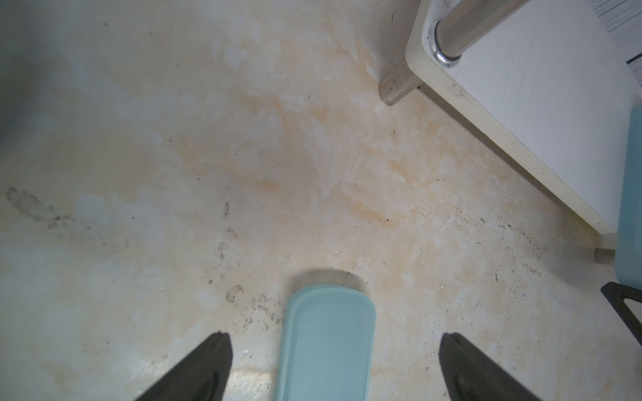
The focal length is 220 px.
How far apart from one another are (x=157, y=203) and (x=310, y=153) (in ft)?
0.359

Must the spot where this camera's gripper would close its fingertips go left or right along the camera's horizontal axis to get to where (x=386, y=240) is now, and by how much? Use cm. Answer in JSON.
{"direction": "right", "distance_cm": 5.3}

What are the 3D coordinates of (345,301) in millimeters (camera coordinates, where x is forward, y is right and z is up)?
(171, 12, -63)

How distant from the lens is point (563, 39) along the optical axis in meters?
0.216

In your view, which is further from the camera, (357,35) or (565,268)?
(565,268)

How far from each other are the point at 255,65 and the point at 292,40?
0.126 ft

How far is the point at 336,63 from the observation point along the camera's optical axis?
7.59 inches

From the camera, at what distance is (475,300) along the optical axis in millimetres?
253

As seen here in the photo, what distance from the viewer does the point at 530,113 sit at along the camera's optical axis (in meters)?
0.192

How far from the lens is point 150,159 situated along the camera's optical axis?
0.463ft

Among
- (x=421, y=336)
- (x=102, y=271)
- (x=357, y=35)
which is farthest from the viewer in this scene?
(x=421, y=336)

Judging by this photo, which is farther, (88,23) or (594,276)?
(594,276)

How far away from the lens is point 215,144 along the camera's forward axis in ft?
0.510

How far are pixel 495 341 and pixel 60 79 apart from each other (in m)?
0.429

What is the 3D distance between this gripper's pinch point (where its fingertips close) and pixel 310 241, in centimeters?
9.2

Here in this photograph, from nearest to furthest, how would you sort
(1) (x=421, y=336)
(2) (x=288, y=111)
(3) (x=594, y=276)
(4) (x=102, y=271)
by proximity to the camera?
(4) (x=102, y=271) → (2) (x=288, y=111) → (1) (x=421, y=336) → (3) (x=594, y=276)

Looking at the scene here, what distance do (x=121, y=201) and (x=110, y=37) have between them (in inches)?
3.64

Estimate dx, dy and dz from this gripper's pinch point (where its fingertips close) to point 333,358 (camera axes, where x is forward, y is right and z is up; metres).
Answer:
(0.089, 0.003, -0.061)

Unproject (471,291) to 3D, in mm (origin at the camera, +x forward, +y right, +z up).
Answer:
(252, 160, -83)

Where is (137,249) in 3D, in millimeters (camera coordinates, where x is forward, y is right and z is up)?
(138, -117, -21)

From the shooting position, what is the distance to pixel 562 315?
326mm

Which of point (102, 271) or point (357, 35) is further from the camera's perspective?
point (357, 35)

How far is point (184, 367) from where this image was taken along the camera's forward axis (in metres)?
0.072

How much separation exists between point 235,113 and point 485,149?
0.272 metres

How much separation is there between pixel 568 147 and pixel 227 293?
326 mm

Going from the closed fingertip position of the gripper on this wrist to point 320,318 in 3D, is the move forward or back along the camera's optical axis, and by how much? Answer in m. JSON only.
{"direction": "forward", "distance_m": 0.073}

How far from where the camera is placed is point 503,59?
178 millimetres
